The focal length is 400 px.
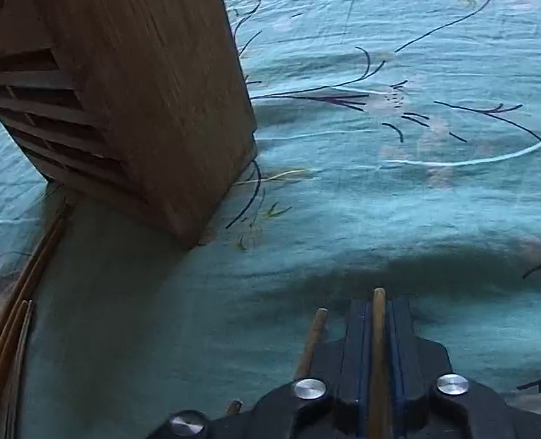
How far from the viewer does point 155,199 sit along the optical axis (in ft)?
0.458

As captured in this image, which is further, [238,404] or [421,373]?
[238,404]

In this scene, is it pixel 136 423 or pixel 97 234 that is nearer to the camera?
pixel 136 423

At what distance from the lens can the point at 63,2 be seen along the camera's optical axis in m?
0.082

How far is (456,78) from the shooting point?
174 mm

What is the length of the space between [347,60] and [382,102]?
0.045 m

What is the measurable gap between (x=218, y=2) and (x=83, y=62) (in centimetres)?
5.7

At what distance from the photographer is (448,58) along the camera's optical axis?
186 mm

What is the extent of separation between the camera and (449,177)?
5.59 inches

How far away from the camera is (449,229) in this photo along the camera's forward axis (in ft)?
0.422

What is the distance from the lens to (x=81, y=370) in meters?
0.141

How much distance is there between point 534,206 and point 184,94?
0.133 meters

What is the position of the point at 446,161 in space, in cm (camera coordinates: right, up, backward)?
(7.0, 2.3, -14.7)

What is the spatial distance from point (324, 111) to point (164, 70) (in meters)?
0.090

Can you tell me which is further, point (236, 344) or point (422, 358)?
point (236, 344)

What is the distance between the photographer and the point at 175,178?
5.59 inches

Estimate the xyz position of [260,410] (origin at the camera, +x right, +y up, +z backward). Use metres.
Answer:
(-0.003, -0.035, -0.068)
